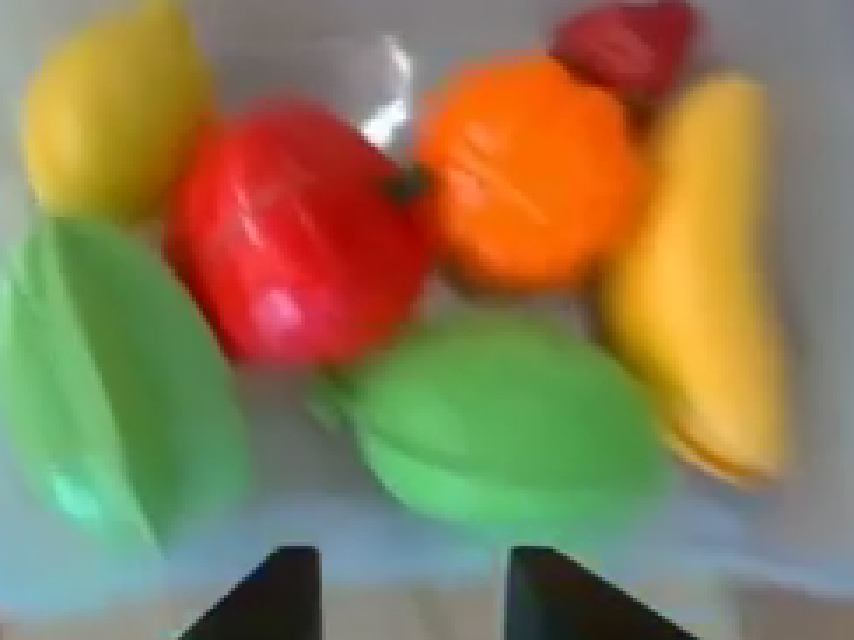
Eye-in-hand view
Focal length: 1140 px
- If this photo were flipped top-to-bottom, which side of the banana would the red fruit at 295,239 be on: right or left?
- left
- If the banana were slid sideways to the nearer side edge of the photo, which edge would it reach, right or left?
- right
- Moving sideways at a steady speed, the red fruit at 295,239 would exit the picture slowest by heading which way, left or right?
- right
